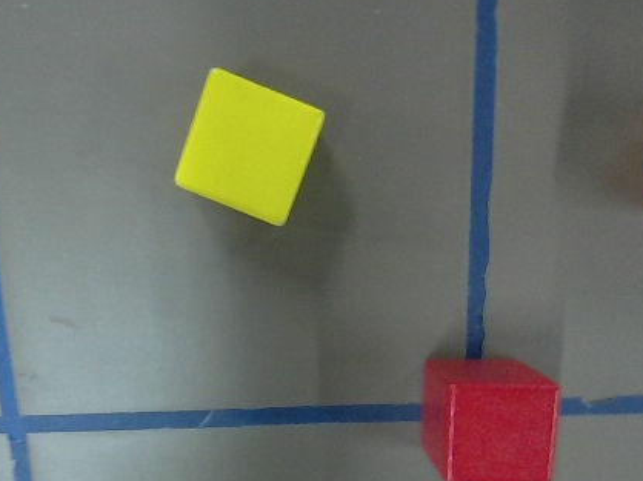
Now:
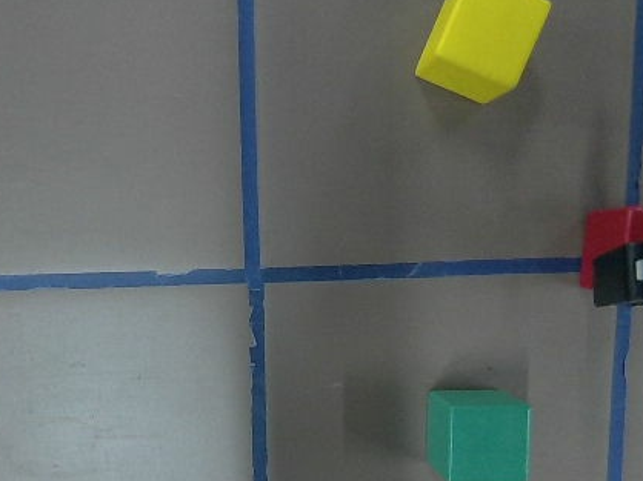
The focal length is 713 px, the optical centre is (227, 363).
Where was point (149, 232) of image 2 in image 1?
out of view
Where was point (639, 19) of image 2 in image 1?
[479, 106]
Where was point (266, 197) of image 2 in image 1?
[19, 334]
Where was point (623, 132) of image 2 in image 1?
[462, 251]
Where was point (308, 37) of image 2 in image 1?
[53, 140]
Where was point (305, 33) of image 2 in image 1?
[48, 135]
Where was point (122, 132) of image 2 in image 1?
out of view
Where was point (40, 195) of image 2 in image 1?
out of view
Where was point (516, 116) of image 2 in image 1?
[322, 233]
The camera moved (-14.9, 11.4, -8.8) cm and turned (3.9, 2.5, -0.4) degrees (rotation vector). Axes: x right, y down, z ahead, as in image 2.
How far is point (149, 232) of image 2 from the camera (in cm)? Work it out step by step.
Match in image 1: out of view, so can't triangulate
Depth by eye ≈ 45.6 cm
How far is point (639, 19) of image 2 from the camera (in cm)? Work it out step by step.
Match in image 1: (479, 106)
Lens distortion: small
Without the rotation = (479, 106) rotated by (-3.9, -2.5, 0.4) degrees = (441, 164)
Disparity in x = 441 - 639 = -198 px
Pixels from centre = 441 - 227 = 214 px
Depth = (focal length · move right - pixels from centre · move ahead) / disparity = (713 · (-14.9) - 214 · (-8.8)) / (-198) = (-10623.7 - (-1883.2)) / (-198) = -8740.5 / (-198) = 44.1 cm
